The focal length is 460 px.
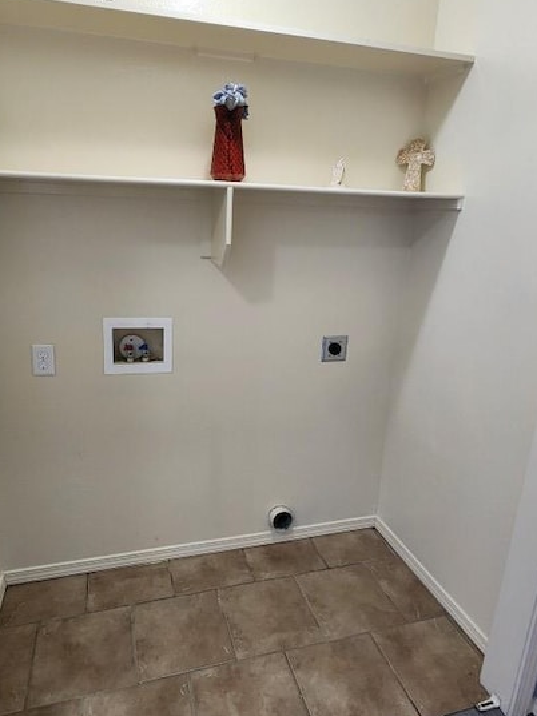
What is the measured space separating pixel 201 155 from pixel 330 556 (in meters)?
1.87

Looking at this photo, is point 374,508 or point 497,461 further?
point 374,508

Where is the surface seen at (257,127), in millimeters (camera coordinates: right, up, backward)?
(-49, 875, -1758)

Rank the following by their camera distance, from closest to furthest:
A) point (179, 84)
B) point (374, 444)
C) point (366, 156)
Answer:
point (179, 84), point (366, 156), point (374, 444)

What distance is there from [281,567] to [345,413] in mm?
776

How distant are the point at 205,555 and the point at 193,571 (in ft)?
0.38

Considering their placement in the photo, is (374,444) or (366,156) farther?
(374,444)

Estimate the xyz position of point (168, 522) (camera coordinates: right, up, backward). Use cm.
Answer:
(-46, -76, -209)

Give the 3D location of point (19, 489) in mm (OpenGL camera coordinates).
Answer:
(-1024, -540, -1830)

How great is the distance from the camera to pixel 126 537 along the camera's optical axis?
204cm

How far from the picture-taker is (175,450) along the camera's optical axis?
6.59 ft

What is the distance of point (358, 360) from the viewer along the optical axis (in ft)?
7.17

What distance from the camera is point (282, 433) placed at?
85.1 inches

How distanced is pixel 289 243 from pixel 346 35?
0.78 meters

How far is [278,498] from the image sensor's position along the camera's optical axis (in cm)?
225

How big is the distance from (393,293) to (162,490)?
137 cm

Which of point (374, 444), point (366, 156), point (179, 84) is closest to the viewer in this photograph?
point (179, 84)

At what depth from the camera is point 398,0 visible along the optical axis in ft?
5.87

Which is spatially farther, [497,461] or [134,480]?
[134,480]

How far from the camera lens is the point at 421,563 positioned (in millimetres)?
2119

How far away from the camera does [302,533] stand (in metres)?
2.34

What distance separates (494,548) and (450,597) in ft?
1.29

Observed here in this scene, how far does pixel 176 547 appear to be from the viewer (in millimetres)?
2134
